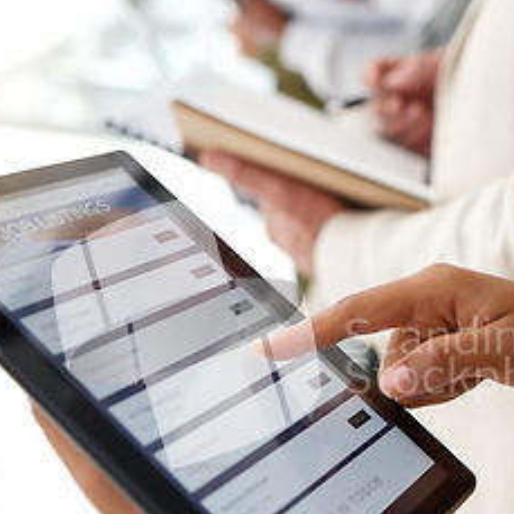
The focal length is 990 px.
### Estimate the distance from the camera to the spiral notebook @ column 288, row 142.
[a] 1.158 m
[b] 0.563 m
[c] 0.274 m
[d] 2.383 m
b

### Estimate the distance from the camera to the tablet @ column 187, row 387.
[a] 0.210 m
[b] 0.365 m
b

### Estimate the distance from the camera to the spot at column 393, row 512.
[a] 0.198 m
[b] 0.381 m
[c] 0.102 m
[d] 0.734 m
b

